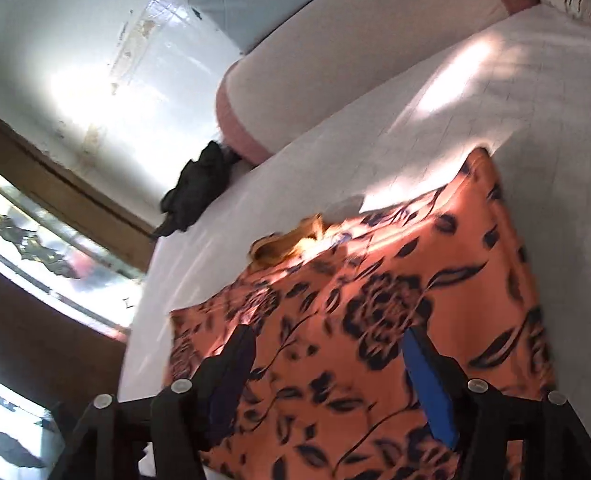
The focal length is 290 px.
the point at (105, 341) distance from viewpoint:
99.1 cm
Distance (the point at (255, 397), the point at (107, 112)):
122.3 cm
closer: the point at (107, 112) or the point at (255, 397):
the point at (255, 397)
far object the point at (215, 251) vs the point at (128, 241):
the point at (128, 241)
